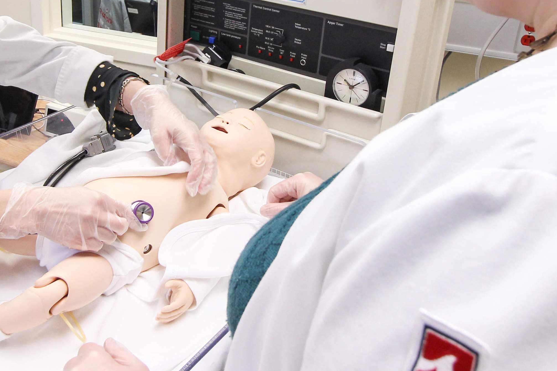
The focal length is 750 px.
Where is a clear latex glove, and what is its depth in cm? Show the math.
Location: (65, 216)
Edges: (1, 214), (146, 226)
Span in pixels = sqrt((146 - 1)^2 + (226 - 214)^2) = 145 px
Real span ≈ 17.5 cm
Depth = focal length * real span / span in pixels = 750 * 17.5 / 145 = 90.5 cm
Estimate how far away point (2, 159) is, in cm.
113.4
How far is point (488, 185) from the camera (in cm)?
40.6
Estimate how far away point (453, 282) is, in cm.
41.1
